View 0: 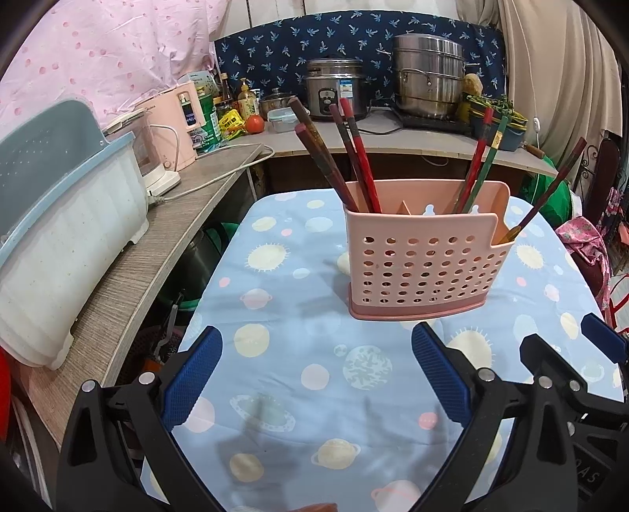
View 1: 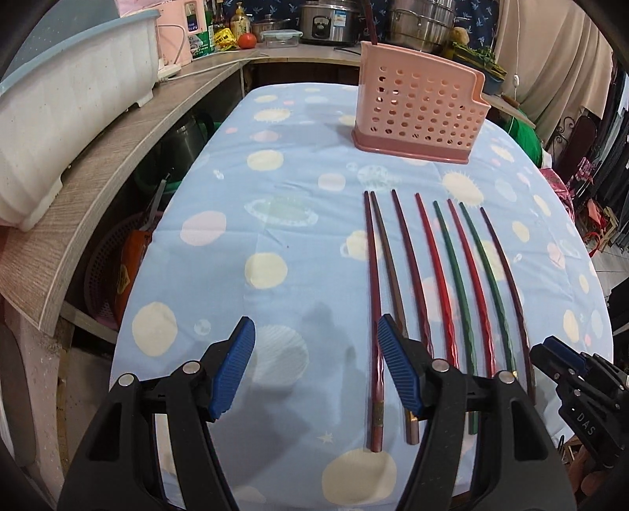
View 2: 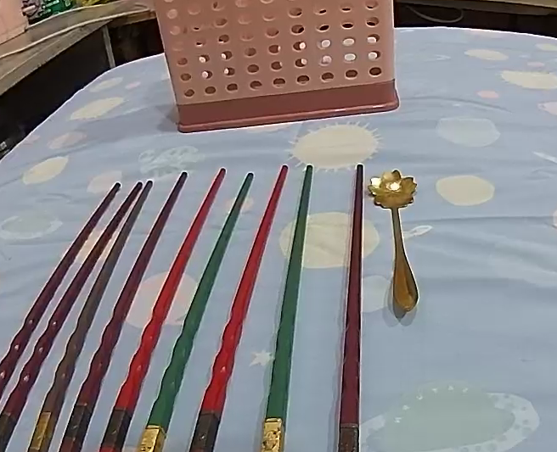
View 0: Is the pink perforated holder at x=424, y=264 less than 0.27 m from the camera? Yes
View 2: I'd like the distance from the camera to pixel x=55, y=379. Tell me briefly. About 0.23 m from the camera.
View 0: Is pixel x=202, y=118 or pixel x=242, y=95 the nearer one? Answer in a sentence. Pixel x=202, y=118 is in front.
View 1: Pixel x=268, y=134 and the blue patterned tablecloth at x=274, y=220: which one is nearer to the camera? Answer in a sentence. Pretty sure it's the blue patterned tablecloth at x=274, y=220.
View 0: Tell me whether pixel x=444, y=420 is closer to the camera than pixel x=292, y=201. Yes
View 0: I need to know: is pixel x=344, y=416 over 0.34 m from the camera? No
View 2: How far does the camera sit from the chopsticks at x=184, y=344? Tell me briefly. Somewhere near 0.23 m.
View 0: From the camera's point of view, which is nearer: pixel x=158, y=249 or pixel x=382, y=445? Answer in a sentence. Pixel x=382, y=445 is closest.
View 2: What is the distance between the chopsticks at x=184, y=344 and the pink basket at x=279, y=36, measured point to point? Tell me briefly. About 0.26 m, straight-line.
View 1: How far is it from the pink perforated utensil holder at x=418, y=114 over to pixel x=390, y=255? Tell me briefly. Just about 0.19 m.
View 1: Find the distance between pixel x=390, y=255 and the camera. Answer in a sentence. It's roughly 0.21 m from the lens.
